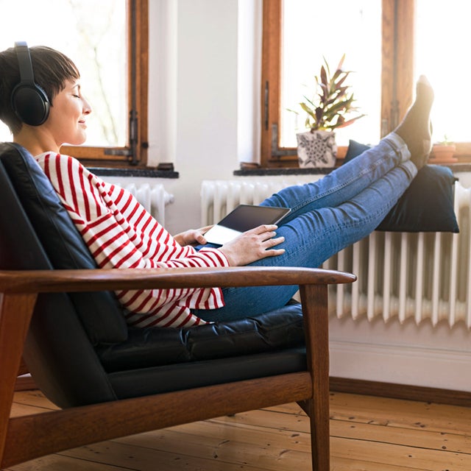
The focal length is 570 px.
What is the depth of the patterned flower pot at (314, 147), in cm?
226.0
